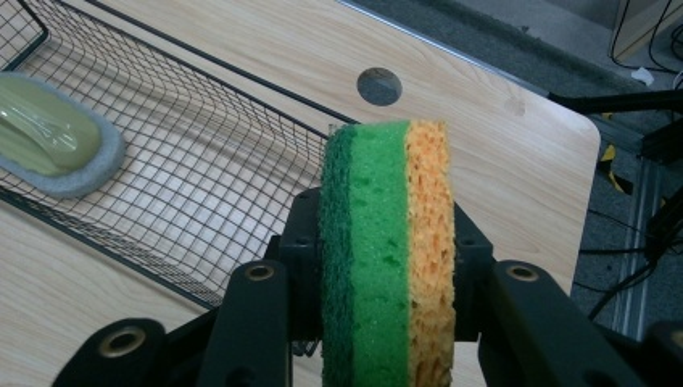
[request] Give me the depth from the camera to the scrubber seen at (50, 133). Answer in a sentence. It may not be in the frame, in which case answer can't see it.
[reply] The distance from the camera to the scrubber seen at (50, 133) is 10.6 inches.
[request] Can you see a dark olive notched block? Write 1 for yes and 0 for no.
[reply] 0
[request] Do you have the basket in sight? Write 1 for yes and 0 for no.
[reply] 1
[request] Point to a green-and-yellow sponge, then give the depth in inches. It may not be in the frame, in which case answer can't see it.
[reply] (390, 249), 2.7 inches
